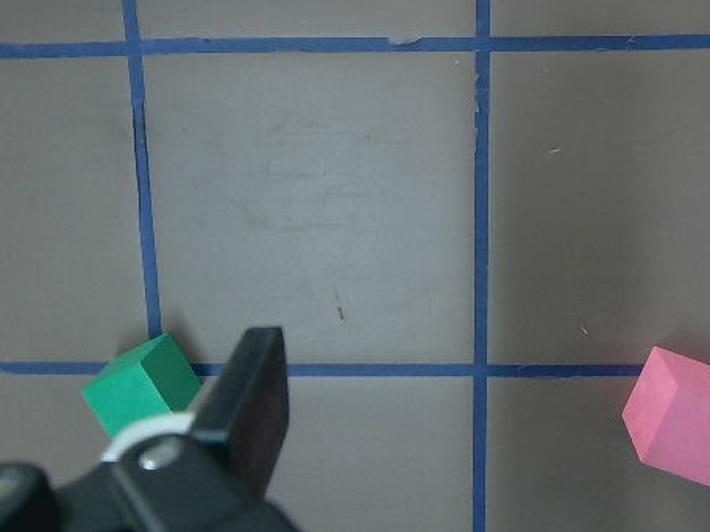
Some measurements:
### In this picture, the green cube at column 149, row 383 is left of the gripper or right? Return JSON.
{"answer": "left"}

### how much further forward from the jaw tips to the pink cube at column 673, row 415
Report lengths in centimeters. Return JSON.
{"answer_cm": 27.9}

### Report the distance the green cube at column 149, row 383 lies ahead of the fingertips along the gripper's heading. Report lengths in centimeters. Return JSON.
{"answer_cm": 28.8}

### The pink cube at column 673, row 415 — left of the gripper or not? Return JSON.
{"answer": false}

